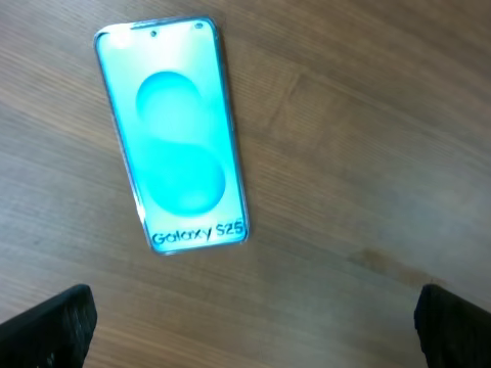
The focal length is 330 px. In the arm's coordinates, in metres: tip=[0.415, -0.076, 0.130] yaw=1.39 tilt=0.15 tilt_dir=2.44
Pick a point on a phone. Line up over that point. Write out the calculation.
Phone: at (161, 57)
Spot straight below the gripper: (241, 173)
Offset right in the picture ≈ -0.046 m
Offset up in the picture ≈ 0.071 m
Picture right, in the arm's axes = (cos(yaw), sin(yaw)) = (cos(1.39), sin(1.39)) = (0.180, 0.984)
Picture up, in the arm's axes = (-sin(yaw), cos(yaw)) = (-0.984, 0.180)
Move = offset right × picture right + offset up × picture up = -0.046 × (0.180, 0.984) + 0.071 × (-0.984, 0.180) = (-0.078, -0.032) m
New position = tip + move = (0.415, -0.076) + (-0.078, -0.032) = (0.337, -0.108) m
Distance to move = √((-0.078)² + (-0.032)²) = 0.084 m
Lined up before moving (within 0.02 m)? 0.084 ≥ 0.02, so no
